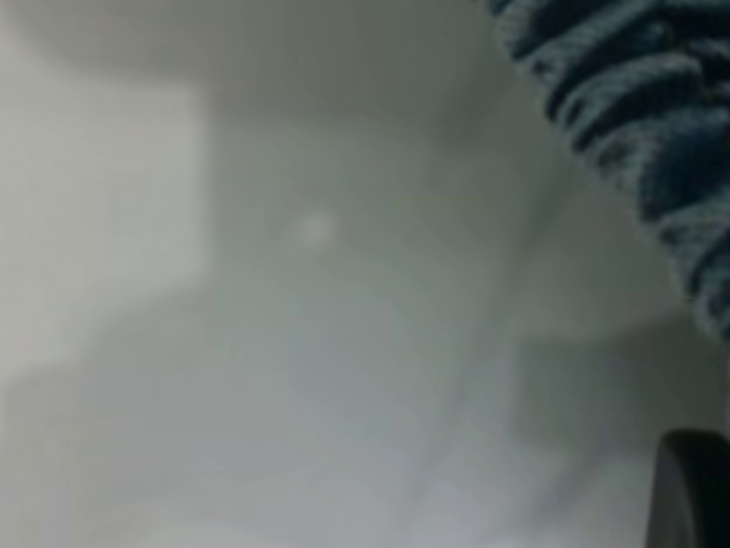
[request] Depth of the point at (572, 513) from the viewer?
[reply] Estimated at 19.6cm.
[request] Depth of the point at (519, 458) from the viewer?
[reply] Estimated at 19.2cm.
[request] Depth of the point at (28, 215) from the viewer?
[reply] Estimated at 17.0cm.
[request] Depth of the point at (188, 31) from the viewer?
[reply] Estimated at 16.7cm.
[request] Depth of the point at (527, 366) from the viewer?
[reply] Estimated at 18.8cm.
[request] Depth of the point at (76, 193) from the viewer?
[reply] Estimated at 17.0cm.
